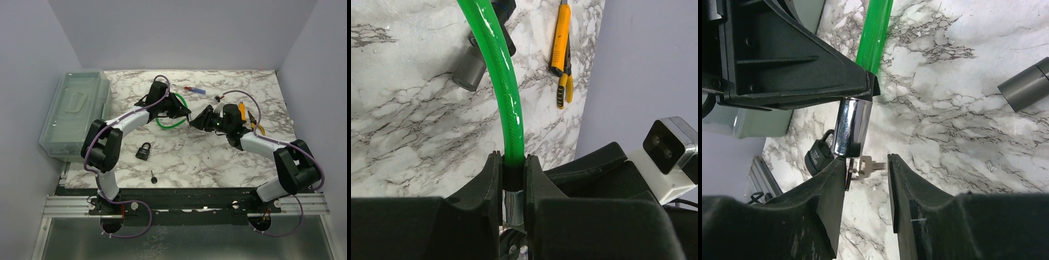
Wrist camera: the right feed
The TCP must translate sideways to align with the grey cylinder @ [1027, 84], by 12.2 centimetres to the right.
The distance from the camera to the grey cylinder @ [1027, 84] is 16.2 centimetres.
